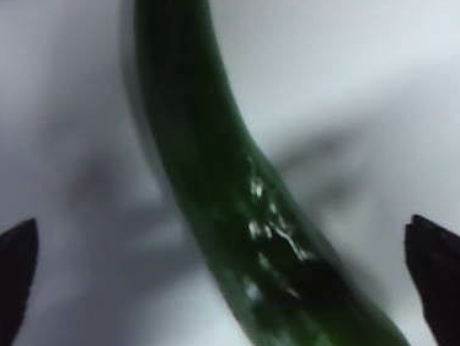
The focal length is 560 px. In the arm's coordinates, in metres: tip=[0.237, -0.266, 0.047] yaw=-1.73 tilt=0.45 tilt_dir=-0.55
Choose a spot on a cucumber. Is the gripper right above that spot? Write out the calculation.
Cucumber: pixel (220, 161)
Spot straight below the gripper: (223, 236)
Error right in the picture: about 0.000 m
Error up in the picture: about 0.018 m
Picture right, in the arm's axes = (cos(yaw), sin(yaw)) = (cos(-1.73), sin(-1.73)) = (-0.159, -0.987)
Picture up, in the arm's axes = (-sin(yaw), cos(yaw)) = (0.987, -0.159)
Move = error right * picture right + error up * picture up = 0.000 * (-0.159, -0.987) + 0.018 * (0.987, -0.159) = (0.018, -0.003) m
Target = tip + move = (0.237, -0.266) + (0.018, -0.003) = (0.255, -0.269) m
Distance to move = sqrt(0.018^2 + (-0.003)^2) = 0.018 m
Lined up (within 0.02 m)? 0.018 < 0.02, so yes
